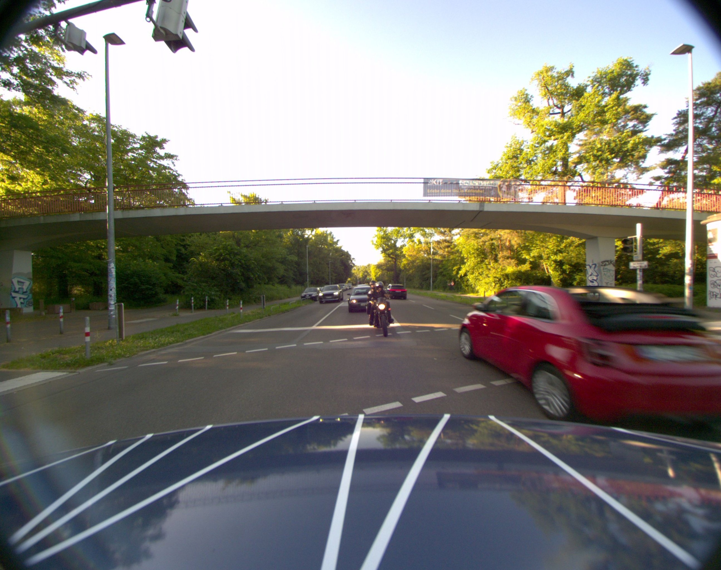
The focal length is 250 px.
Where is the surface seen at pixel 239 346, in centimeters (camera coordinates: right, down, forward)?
(-363, 173, 747)

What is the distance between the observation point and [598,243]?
14677 mm

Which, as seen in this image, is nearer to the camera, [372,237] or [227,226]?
[227,226]

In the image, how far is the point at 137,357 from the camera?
251 inches

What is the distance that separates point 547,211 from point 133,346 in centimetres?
1805

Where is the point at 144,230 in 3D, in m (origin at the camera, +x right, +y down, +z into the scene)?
(-12.50, -3.31, 14.58)

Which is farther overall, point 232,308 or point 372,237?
point 372,237

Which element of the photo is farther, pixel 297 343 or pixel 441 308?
pixel 441 308

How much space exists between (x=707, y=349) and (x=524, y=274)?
1075 inches

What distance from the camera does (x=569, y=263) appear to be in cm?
2482

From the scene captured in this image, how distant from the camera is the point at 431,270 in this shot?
48.1 meters

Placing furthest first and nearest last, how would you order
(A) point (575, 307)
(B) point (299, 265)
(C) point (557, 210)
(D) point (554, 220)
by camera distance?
(B) point (299, 265) > (D) point (554, 220) > (C) point (557, 210) > (A) point (575, 307)

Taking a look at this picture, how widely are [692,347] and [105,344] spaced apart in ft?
38.8

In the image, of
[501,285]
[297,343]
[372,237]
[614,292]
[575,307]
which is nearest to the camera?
[575,307]

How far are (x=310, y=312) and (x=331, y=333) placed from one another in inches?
293

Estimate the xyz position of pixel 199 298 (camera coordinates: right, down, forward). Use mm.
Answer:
(-10638, 711, 16613)

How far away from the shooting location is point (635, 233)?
1442cm

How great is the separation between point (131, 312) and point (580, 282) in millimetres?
35847

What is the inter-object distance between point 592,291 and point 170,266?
3820 centimetres

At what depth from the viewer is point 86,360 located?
5424 mm

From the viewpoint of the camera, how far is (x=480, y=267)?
93.3 ft

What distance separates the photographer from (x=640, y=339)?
2.03 meters

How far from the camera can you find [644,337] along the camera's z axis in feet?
6.64
